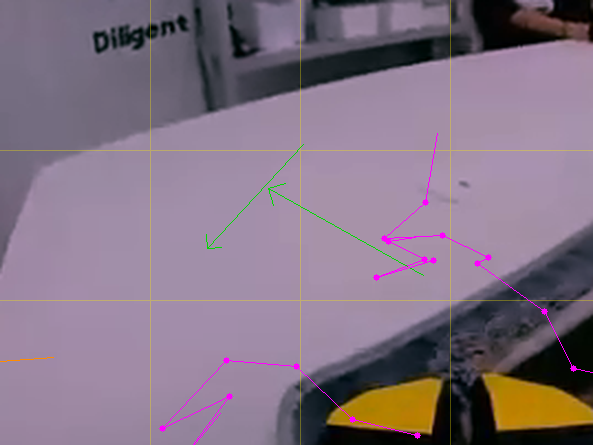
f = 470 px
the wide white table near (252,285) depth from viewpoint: 0.355 metres
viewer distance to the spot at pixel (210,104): 2.576 metres
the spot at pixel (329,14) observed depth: 2.273 metres
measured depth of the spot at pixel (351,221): 0.415 metres
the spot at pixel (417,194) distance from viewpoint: 0.434 metres
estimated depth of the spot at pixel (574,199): 0.363 metres
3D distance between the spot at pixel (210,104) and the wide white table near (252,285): 2.372 metres
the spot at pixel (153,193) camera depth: 0.578 metres
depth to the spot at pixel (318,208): 0.450 metres
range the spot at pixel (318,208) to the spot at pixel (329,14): 2.109 metres
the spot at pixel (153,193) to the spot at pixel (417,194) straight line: 0.333 metres
